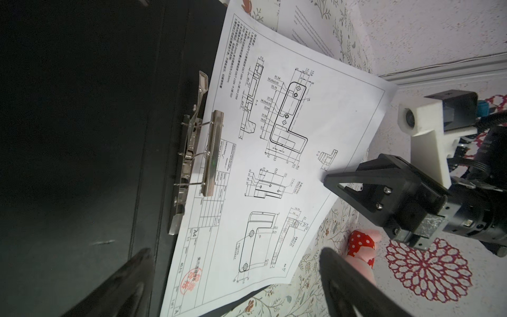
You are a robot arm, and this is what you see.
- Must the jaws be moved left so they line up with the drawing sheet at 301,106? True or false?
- False.
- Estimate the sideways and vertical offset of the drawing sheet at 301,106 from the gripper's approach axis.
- Right 8.0 cm, up 4.3 cm.
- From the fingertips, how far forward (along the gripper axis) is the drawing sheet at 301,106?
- Roughly 15.8 cm.
